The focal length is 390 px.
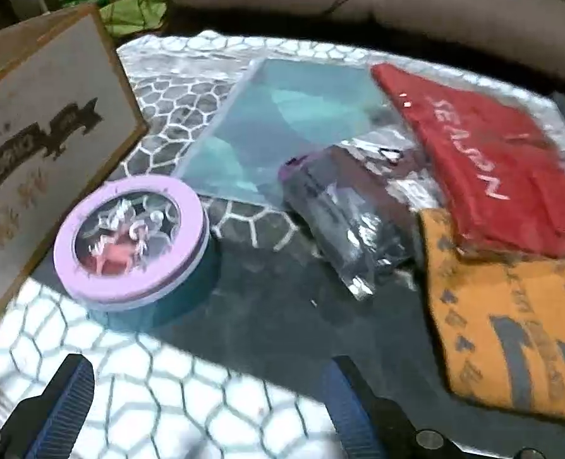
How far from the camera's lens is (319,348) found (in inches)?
9.14

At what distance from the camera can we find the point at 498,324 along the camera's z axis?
0.206m

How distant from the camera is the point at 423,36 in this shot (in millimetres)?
795

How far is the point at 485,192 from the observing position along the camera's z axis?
0.225 m

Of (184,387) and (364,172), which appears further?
(364,172)

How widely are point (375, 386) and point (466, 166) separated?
14.7cm

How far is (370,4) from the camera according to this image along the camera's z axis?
2.654ft

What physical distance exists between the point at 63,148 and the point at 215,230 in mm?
149

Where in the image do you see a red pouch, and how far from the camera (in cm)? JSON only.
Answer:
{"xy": [507, 164], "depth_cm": 26.0}

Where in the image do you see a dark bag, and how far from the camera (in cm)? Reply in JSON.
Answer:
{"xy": [349, 221], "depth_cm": 24.3}

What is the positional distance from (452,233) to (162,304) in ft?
0.618

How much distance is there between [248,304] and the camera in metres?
0.255

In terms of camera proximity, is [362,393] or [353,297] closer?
[362,393]

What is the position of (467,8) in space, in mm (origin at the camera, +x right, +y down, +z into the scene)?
(437, -490, 703)

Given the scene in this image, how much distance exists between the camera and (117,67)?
32.9 centimetres

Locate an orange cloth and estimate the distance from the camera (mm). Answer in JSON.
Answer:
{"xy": [526, 322], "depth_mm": 202}

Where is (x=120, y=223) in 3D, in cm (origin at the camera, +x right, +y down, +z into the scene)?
(-10.8, -0.5, 24.8)

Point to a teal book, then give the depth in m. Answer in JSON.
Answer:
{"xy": [285, 120], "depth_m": 0.379}

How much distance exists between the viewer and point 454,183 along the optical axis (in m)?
0.218

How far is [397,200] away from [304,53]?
0.329 meters

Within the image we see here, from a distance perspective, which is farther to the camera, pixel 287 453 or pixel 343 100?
pixel 343 100

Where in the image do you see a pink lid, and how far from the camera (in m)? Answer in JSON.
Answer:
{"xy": [134, 240], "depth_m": 0.238}
